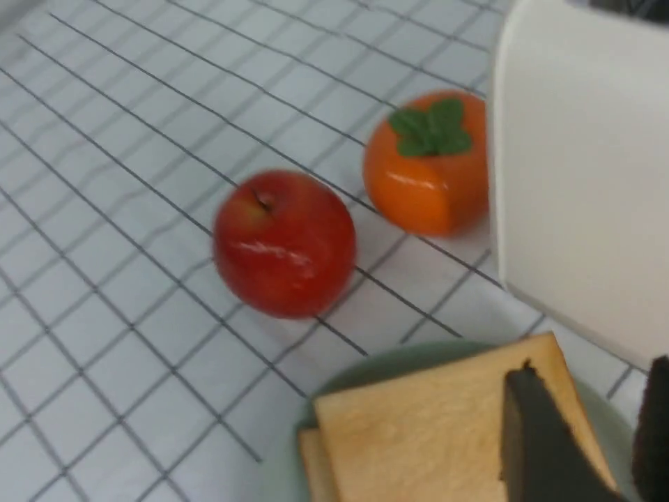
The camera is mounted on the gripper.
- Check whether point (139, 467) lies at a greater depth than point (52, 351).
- No
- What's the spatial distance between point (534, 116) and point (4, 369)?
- 15.2 inches
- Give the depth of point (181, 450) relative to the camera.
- 13.9 inches
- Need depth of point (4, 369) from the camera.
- 17.1 inches
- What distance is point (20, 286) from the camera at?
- 18.9 inches
